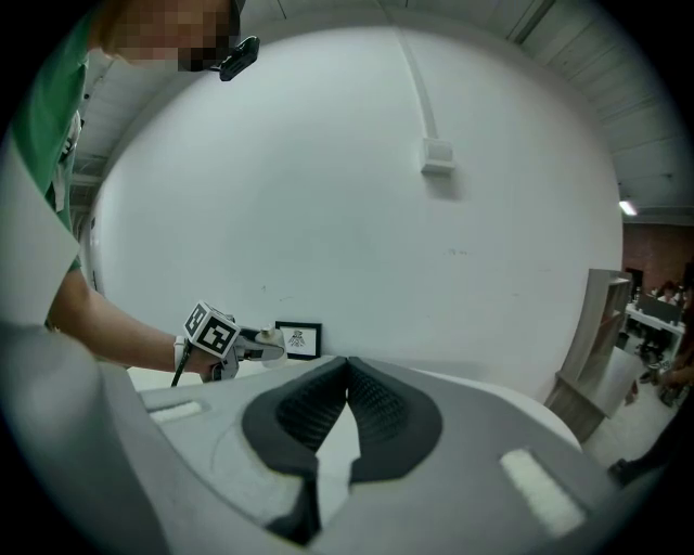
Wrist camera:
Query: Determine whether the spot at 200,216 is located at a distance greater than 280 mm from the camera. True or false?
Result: true
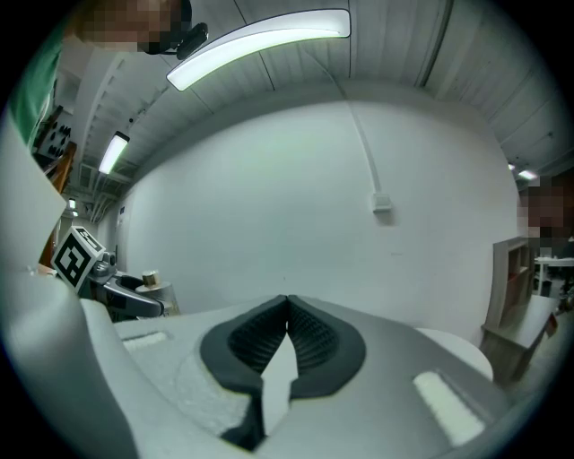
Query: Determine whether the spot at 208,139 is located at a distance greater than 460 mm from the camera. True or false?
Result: true
